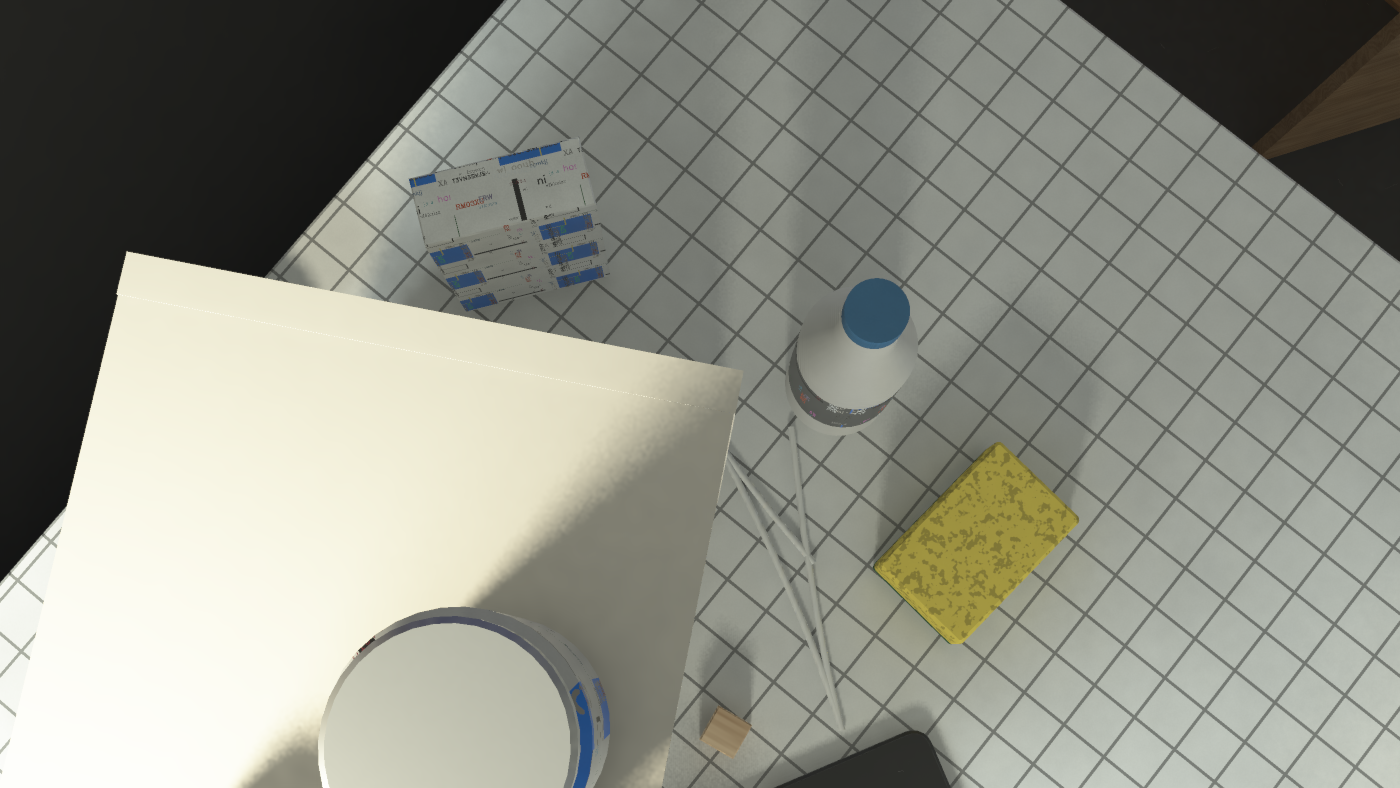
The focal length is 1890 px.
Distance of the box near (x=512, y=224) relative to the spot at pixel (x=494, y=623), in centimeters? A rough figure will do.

41 centimetres

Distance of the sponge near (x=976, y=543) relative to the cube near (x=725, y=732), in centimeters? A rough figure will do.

17 centimetres

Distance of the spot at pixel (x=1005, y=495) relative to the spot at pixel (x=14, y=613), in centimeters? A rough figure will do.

56 centimetres

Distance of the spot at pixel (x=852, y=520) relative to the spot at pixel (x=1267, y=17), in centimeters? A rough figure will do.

110 centimetres

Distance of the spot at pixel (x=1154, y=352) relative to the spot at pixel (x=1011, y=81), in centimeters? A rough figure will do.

18 centimetres

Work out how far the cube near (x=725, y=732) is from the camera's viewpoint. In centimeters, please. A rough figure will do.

104 centimetres

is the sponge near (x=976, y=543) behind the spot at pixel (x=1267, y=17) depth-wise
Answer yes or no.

No

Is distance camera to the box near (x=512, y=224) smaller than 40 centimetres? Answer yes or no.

No

